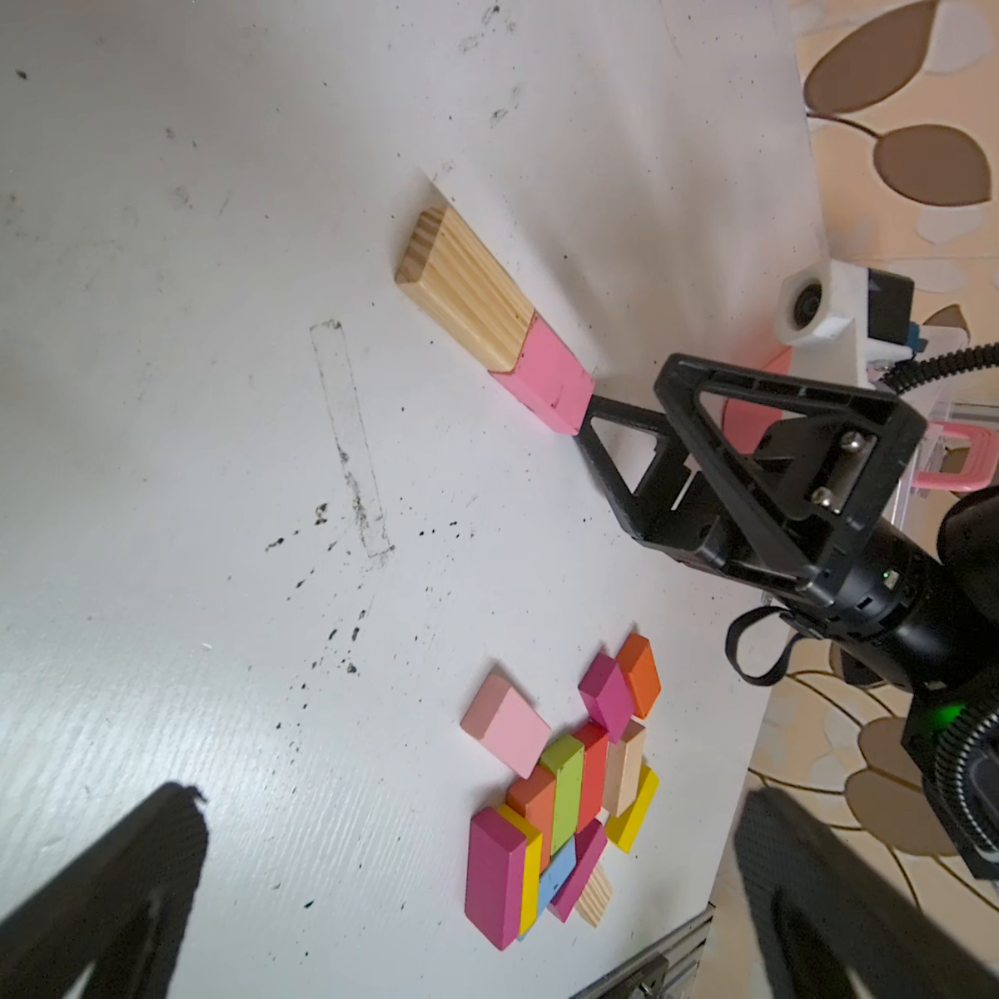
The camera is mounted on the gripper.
How much more must the gripper move forward for its fingers to be level with the pink block at <552, 383>? Answer in a sentence.
Answer: The along-axis distance from the fingertips to the pink block at <552, 383> works out to 18.8 centimetres.
The pink block at <552, 383>: lateral and vertical shift needed to align the TCP? Answer in a sentence.
Answer: The in-plane displacement between the gripper axis and the pink block at <552, 383> amounts to 3.6 centimetres to the right and 1.7 centimetres up.
To line the hand up with the yellow block at <623, 827>, how far left or right, and how far up or down? Answer in a sentence.
Answer: The sideways and vertical offset from the gripper's axis to the yellow block at <623, 827> is 11.5 centimetres to the right and 31.6 centimetres down.
How far is the wood block at <452, 275> from the end of the gripper fingers? Answer in a sentence.
Answer: Measured at the fingertips, my distance to the wood block at <452, 275> is 16.5 centimetres.
How far in the gripper's pointing direction does the yellow block at <623, 827> lie beyond the fingertips? Answer in a sentence.
Answer: For the fingertips to be even with the yellow block at <623, 827>, the arm must advance 21.2 centimetres.
